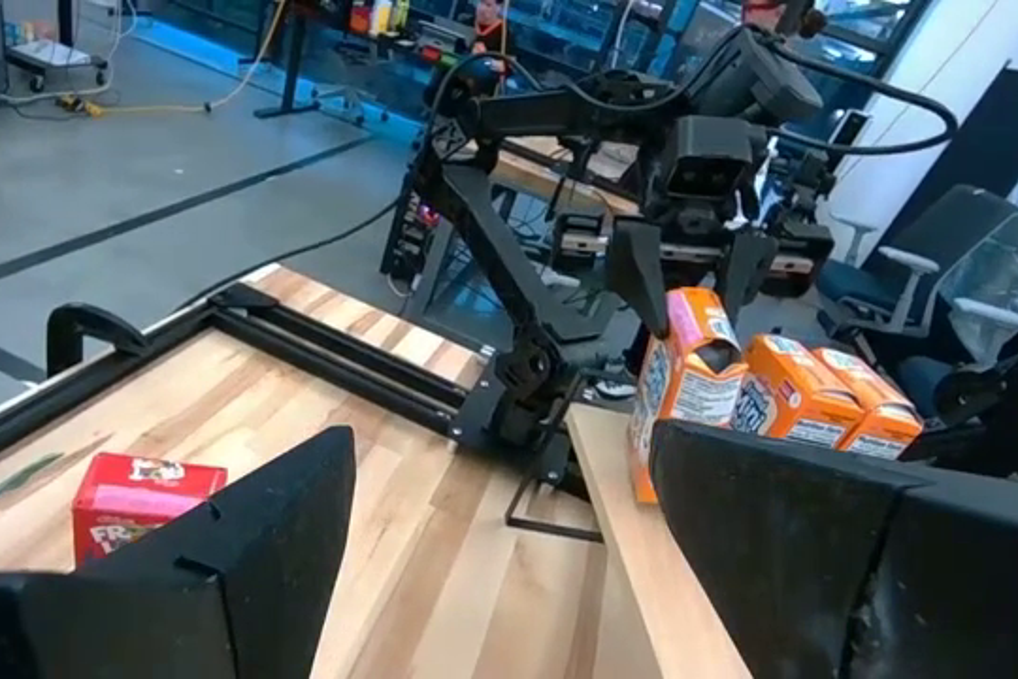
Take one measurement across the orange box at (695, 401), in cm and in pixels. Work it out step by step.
Real span ≈ 6.3 cm
Edge pixels: (640, 385), (732, 413)
Span in the image = √((732 - 640)² + (413 - 385)²) = 96 px
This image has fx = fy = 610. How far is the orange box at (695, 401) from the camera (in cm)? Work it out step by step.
Distance = focal length × real span / span in the image = 610 × 6.3 / 96 = 40.0 cm
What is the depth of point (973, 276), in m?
2.735
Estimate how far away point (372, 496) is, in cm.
55.0
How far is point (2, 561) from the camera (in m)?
0.405
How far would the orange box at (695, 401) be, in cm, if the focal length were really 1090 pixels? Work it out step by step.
Distance = focal length × real span / span in the image = 1090 × 6.3 / 96 = 71.5 cm
